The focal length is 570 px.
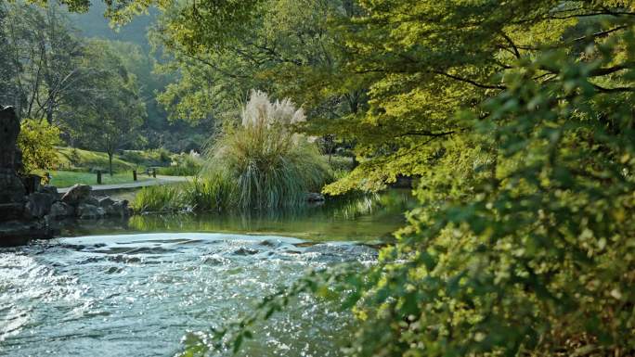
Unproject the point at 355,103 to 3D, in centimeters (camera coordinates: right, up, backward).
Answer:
(135, 270, -2041)

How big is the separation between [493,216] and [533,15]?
2688 mm

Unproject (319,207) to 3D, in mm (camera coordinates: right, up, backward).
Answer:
(49, -609, -12023)

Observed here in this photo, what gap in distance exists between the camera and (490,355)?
6.60ft

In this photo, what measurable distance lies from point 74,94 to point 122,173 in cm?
928

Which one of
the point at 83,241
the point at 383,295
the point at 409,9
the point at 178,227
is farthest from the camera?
the point at 178,227

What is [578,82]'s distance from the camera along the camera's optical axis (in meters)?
1.11

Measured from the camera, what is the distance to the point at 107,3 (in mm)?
8539

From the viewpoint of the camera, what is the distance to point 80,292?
16.3ft

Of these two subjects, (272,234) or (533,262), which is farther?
(272,234)

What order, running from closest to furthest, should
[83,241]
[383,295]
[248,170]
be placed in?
[383,295] → [83,241] → [248,170]

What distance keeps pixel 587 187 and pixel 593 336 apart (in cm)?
103

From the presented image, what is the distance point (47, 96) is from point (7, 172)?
26303 millimetres

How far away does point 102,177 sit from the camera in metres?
21.4

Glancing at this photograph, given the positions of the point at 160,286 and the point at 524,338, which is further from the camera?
the point at 160,286

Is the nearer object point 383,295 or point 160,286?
point 383,295

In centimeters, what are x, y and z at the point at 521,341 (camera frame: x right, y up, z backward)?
(54, -44, -152)

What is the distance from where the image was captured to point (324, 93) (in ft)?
11.8

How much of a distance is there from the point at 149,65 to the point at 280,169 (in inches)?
2827

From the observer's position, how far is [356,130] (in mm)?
3488

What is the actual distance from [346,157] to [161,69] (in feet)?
28.9

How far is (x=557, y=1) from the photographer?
302cm

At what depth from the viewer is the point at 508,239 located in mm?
1345
